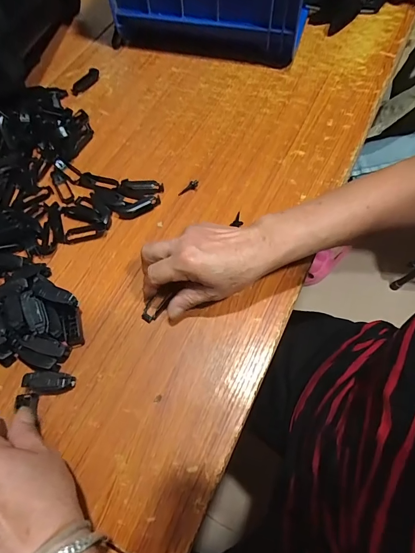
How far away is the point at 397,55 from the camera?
0.56 metres

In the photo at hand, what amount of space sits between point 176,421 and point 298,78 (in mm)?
528

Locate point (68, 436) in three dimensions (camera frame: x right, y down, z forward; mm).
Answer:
(-135, 155, 329)

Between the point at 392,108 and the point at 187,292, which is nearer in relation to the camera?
the point at 187,292

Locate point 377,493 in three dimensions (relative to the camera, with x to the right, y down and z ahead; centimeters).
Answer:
(11.4, 14.6, 23.1)

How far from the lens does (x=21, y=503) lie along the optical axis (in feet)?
0.76

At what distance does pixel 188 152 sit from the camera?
0.49 meters

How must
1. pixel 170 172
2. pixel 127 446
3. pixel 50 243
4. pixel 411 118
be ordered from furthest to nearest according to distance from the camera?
pixel 411 118 > pixel 170 172 > pixel 50 243 > pixel 127 446

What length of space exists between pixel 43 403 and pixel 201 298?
7.58 inches

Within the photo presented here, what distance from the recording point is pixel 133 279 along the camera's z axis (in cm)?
40.5

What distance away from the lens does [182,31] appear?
0.57m

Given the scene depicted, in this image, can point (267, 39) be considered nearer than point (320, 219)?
No

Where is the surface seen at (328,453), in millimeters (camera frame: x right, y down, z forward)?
(119, 175, 339)

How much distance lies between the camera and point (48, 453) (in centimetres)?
26.4

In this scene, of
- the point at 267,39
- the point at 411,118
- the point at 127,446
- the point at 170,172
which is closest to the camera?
the point at 127,446

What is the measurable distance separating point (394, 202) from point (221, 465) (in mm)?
296

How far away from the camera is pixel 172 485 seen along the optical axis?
30.9 centimetres

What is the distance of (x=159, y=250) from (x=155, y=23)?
42.9cm

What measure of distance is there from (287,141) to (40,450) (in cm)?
46.4

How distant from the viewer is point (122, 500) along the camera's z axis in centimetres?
30.4

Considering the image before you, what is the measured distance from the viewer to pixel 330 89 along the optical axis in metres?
0.54

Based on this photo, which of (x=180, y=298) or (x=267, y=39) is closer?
(x=180, y=298)

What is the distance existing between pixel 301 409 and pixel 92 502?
0.824ft
